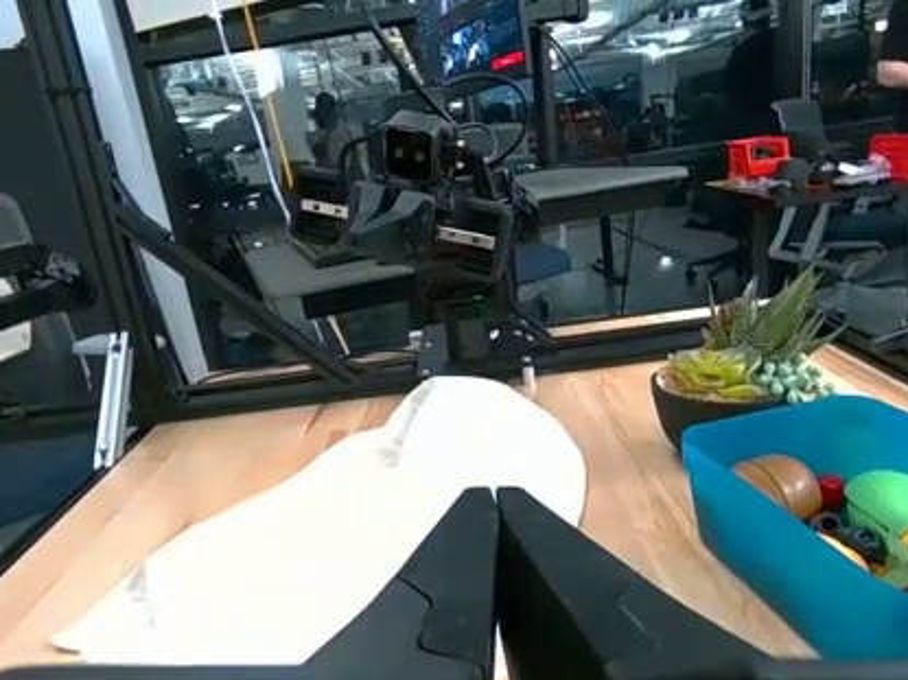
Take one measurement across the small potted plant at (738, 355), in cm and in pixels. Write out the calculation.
Physical size: about 13.1 cm
Edges: (652, 384), (822, 327)
Apparent size = sqrt((822 - 652)^2 + (384 - 327)^2) = 179 px
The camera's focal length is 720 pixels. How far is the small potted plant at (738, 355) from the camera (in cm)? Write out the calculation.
Distance = focal length * physical size / apparent size = 720 * 13.1 / 179 = 52.7 cm
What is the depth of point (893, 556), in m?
0.34
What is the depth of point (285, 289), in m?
1.19
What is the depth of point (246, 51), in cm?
343.2
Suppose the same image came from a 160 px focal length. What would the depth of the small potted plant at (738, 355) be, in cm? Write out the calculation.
Distance = focal length * physical size / apparent size = 160 * 13.1 / 179 = 11.7 cm
